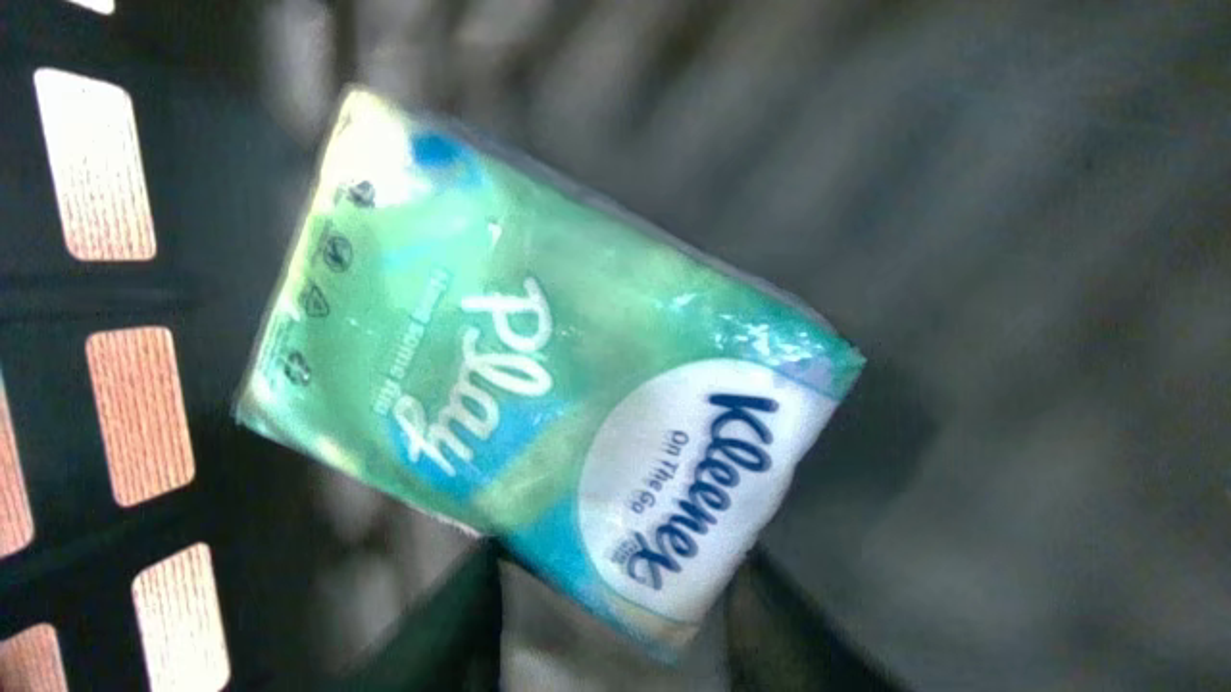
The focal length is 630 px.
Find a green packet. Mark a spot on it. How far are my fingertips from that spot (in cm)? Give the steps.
Where the fingertips would meet: pixel (611, 568), depth ≈ 9.5 cm
Green packet: pixel (574, 387), depth ≈ 7.5 cm
Forward = object depth - fingertip depth = 7.5 - 9.5 = -2.0 cm
Right of the fingertips ≈ -0.4 cm
Down from the fingertips ≈ -2.9 cm
Distance = sqrt(forward^2 + right^2 + down^2) = sqrt((-2.0)^2 + (-0.4)^2 + (-2.9)^2) = 3.5 cm
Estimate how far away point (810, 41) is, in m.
0.096
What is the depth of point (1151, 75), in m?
0.090
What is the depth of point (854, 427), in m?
0.102
